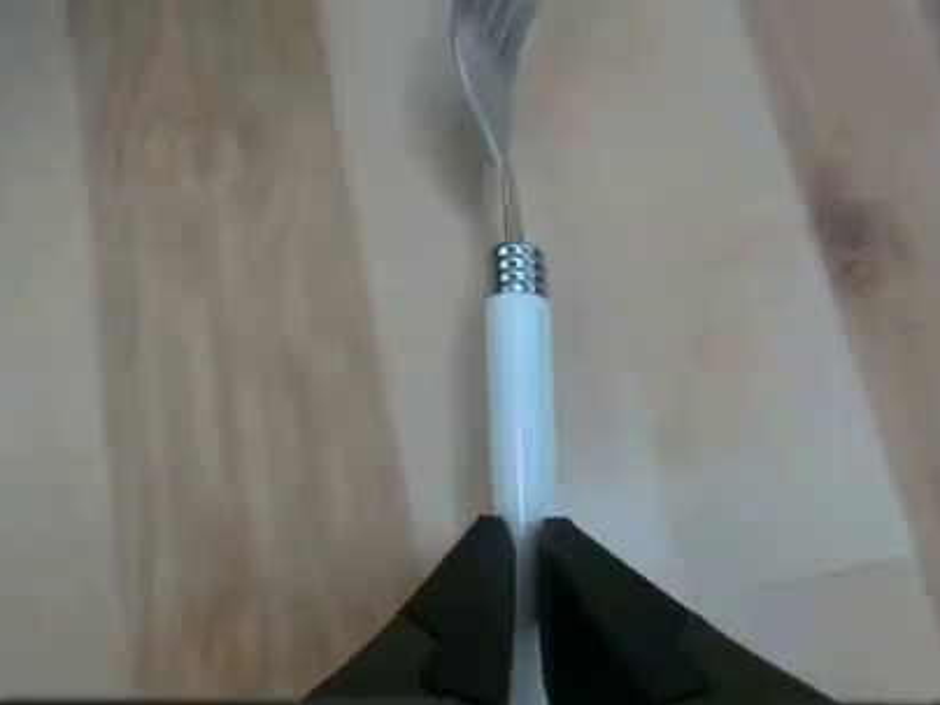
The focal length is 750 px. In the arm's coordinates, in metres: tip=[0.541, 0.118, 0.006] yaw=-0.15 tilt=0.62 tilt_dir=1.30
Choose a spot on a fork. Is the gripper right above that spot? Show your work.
Fork: pixel (517, 440)
Going straight down, the gripper lands at: (521, 547)
Offset right in the image ≈ -0.002 m
Offset up in the image ≈ 0.014 m
Image right, in the arm's axes = (cos(yaw), sin(yaw)) = (cos(-0.15), sin(-0.15)) = (0.989, -0.149)
Image up, in the arm's axes = (-sin(yaw), cos(yaw)) = (0.149, 0.989)
Move = offset right × image right + offset up × image up = -0.002 × (0.989, -0.149) + 0.014 × (0.149, 0.989) = (0.000, 0.014) m
Target = tip + move = (0.541, 0.118) + (0.000, 0.014) = (0.541, 0.132) m
Distance to move = √(0.000² + 0.014²) = 0.014 m
Lined up (within 0.02 m)? 0.014 < 0.02, so yes
